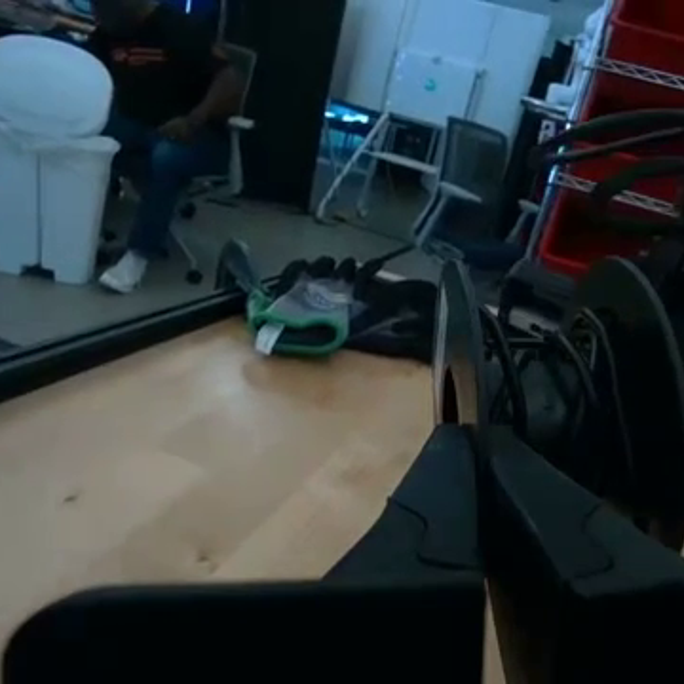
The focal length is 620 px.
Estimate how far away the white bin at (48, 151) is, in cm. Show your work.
Physical size ≈ 93.2 cm
Edges: (39, 36), (62, 282)
Apparent size = √((62 − 39)² + (282 − 36)²) = 247 px
Distance = focal length × physical size ÷ apparent size = 620 × 93.2 ÷ 247 = 233.9 cm
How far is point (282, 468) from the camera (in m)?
0.348
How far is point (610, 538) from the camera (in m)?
0.065
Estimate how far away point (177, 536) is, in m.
0.278
